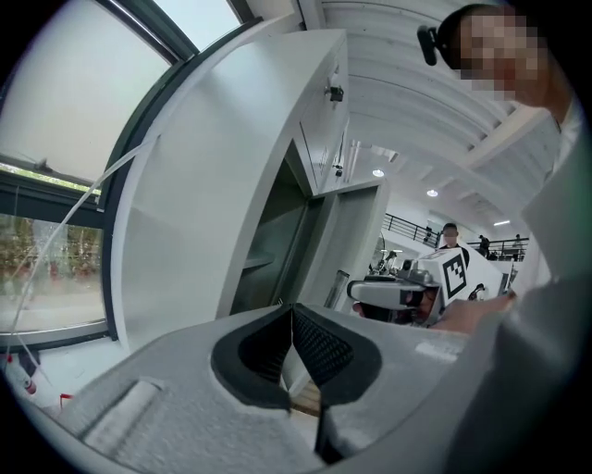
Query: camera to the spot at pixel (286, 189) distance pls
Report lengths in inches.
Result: 17.3
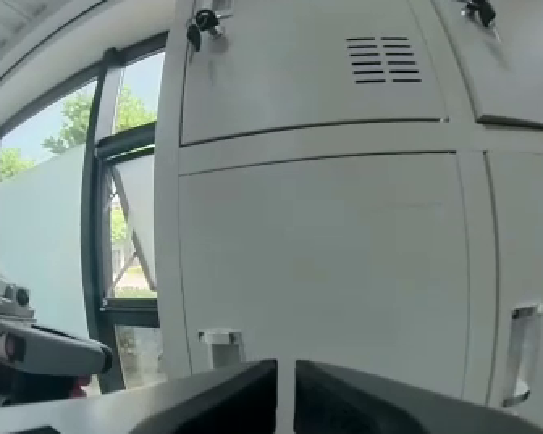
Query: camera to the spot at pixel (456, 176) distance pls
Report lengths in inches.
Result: 7.2
